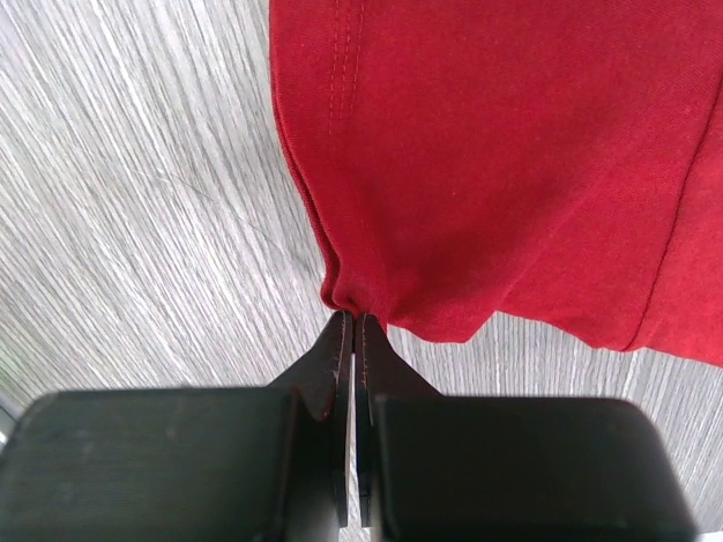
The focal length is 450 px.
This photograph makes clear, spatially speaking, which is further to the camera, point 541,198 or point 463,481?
point 541,198

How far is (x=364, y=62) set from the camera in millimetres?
130

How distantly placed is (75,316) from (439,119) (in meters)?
0.158

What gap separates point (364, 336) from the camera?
118 millimetres

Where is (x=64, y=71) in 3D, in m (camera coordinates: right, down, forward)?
(-0.085, -0.057, 0.128)

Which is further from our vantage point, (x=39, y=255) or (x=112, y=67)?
(x=39, y=255)

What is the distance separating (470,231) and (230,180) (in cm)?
8.6

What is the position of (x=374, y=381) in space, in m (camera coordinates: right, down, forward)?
(0.003, 0.021, 0.087)

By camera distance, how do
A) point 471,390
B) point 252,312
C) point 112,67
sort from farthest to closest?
point 471,390
point 252,312
point 112,67

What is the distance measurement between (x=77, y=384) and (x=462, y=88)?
20.1 centimetres

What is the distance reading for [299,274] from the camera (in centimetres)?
17.4

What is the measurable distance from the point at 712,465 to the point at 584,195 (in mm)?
235

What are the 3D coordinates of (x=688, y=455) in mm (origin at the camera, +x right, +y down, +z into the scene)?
(197, 111, 269)

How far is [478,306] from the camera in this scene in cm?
17.5

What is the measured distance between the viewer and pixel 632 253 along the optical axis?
0.172 meters

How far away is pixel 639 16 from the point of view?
12.4cm

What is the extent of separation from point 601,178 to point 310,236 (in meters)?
0.103

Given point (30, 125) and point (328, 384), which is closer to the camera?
point (328, 384)

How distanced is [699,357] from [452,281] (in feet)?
0.441

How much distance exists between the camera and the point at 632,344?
195 millimetres

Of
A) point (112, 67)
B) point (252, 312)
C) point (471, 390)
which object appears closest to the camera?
point (112, 67)

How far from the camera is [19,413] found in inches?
8.31

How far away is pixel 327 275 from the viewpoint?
158mm
